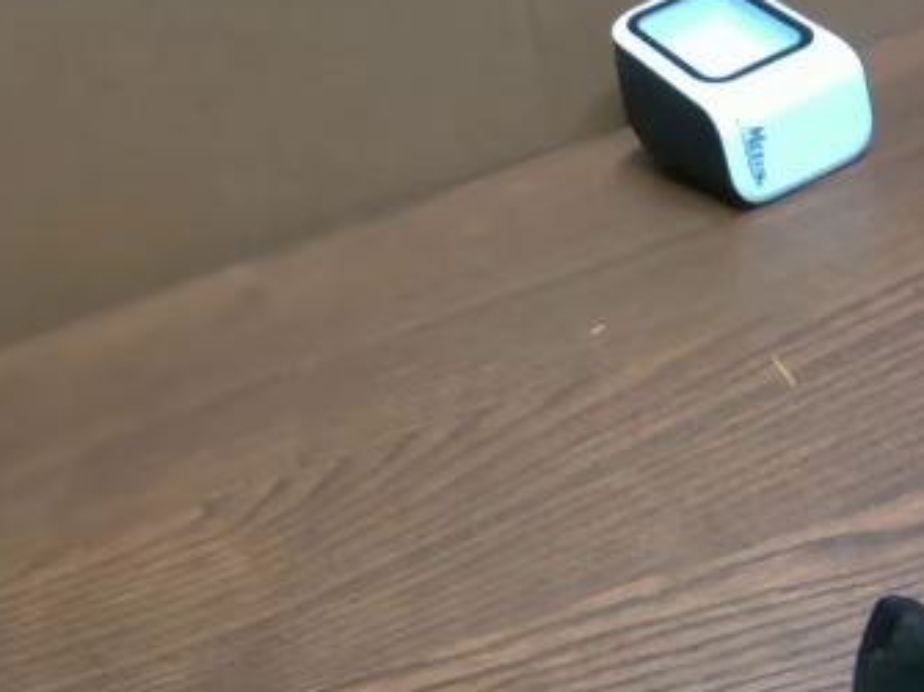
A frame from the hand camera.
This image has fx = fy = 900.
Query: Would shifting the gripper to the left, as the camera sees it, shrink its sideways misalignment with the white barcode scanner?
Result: no
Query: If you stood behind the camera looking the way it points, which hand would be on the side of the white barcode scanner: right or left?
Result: right
